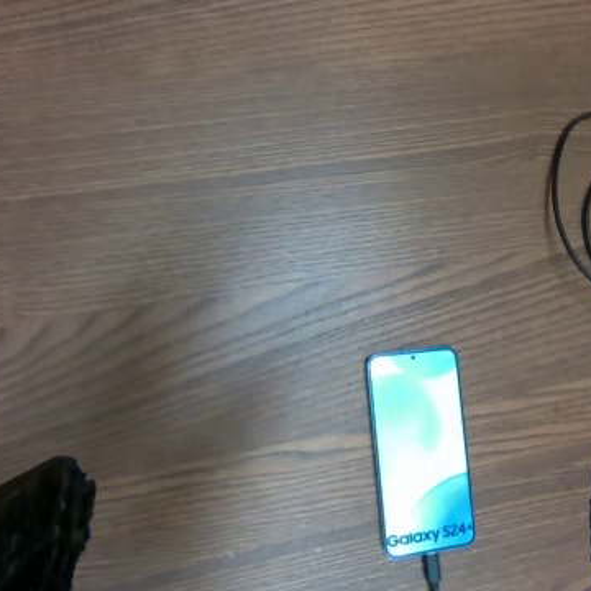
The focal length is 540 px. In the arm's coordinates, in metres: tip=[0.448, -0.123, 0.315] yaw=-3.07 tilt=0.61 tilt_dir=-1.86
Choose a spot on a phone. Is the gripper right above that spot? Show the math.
Phone: at (412, 376)
Going straight down, the gripper lands at: (245, 384)
Gap right in the image ≈ 0.130 m
Gap up in the image ≈ 0.006 m
Image right, in the arm's axes = (cos(yaw), sin(yaw)) = (cos(-3.07), sin(-3.07)) = (-0.997, -0.072)
Image up, in the arm's axes = (-sin(yaw), cos(yaw)) = (0.072, -0.997)
Move = gap right × image right + gap up × image up = 0.130 × (-0.997, -0.072) + 0.006 × (0.072, -0.997) = (-0.129, -0.015) m
New position = tip + move = (0.448, -0.123) + (-0.129, -0.015) = (0.319, -0.138) m
Length of the move = √((-0.129)² + (-0.015)²) = 0.130 m
Lined up (within 0.02 m)? 0.130 ≥ 0.02, so no
